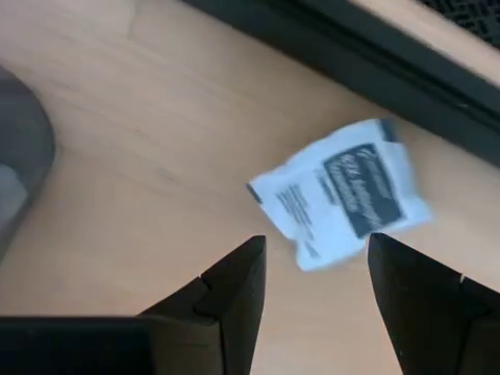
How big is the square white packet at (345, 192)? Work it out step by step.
Physical size ≈ 5.4 cm
Opposite edges: (276, 225), (408, 163)
Size in the image = sqrt((408 - 276)^2 + (225 - 163)^2) = 146 px
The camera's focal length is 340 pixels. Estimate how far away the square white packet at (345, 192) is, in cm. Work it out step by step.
Depth = focal length * physical size / size in the image = 340 * 5.4 / 146 = 12.6 cm
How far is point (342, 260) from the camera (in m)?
0.137
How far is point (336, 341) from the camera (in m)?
0.151
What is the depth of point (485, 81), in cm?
10.9
